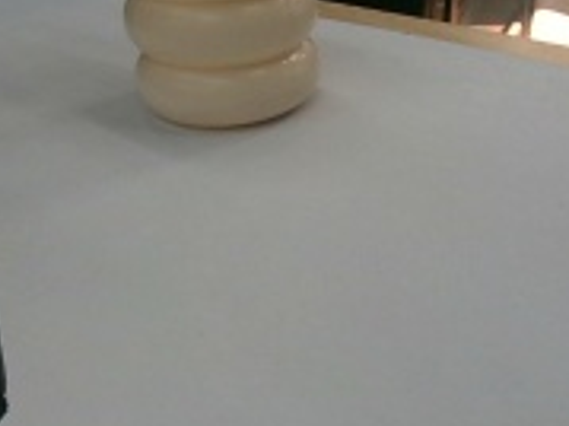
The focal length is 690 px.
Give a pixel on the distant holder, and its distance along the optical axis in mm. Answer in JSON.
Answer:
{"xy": [227, 7], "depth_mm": 341}

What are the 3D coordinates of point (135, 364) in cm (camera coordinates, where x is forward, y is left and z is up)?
(22.0, 4.8, -4.9)

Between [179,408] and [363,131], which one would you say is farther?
[363,131]

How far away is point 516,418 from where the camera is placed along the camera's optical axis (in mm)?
190

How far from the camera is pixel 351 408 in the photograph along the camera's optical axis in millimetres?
197

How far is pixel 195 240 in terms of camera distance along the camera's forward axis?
281 mm

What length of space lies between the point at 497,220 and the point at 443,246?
3.0 centimetres

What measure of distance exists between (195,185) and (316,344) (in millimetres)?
124

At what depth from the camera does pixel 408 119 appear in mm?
373

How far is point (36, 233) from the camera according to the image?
11.49 inches

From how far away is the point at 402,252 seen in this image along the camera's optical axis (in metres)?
0.265

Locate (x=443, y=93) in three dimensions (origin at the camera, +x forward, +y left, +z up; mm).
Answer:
(399, -91, 67)

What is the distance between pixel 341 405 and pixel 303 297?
5.3 cm

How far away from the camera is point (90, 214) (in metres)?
0.303

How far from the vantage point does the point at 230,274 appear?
0.258 m

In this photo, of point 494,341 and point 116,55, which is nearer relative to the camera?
point 494,341

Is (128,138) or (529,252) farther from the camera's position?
(128,138)

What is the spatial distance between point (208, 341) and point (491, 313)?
96 mm
